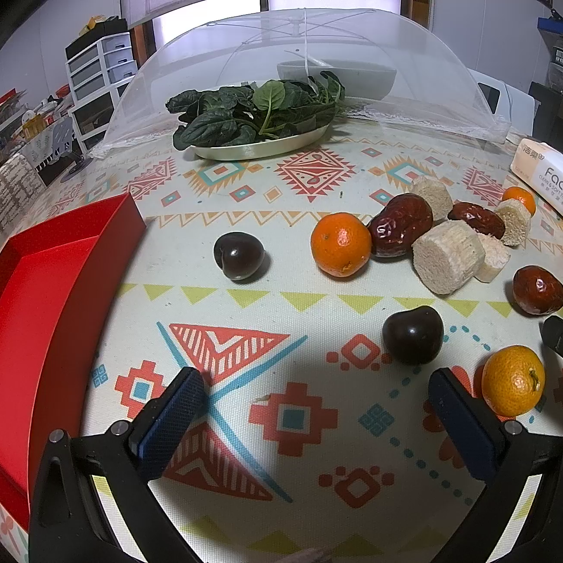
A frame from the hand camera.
Does the dark brown date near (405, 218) need to be pushed right or left to be horizontally centred in the photo?
Answer: left
Is the orange fruit near (340, 241) less than 77 mm wide? Return a boolean.
Answer: true
